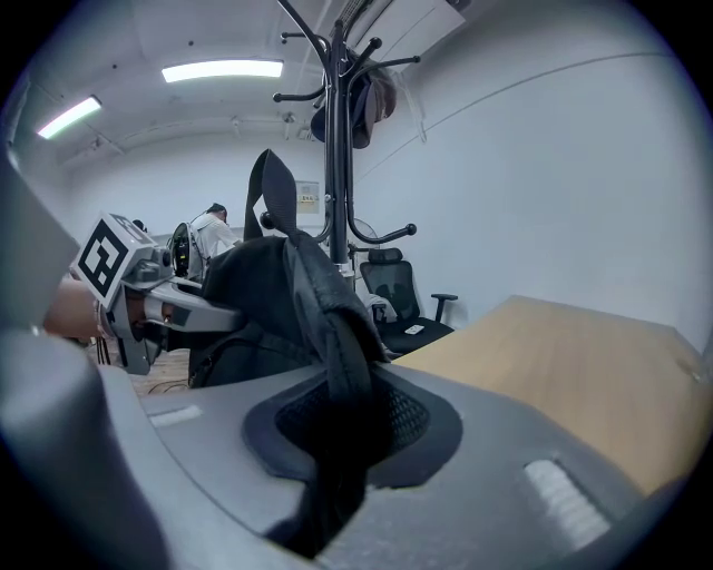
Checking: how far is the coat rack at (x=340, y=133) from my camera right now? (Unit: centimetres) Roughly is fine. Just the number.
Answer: 24
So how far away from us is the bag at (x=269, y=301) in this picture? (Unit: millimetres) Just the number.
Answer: 148
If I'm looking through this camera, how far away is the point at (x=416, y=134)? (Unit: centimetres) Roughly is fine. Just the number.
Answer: 122
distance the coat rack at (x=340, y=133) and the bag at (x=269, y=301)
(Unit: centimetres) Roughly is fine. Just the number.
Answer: 30
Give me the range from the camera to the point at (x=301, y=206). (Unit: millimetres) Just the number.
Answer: 2375
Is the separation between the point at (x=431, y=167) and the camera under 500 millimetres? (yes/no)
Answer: No.
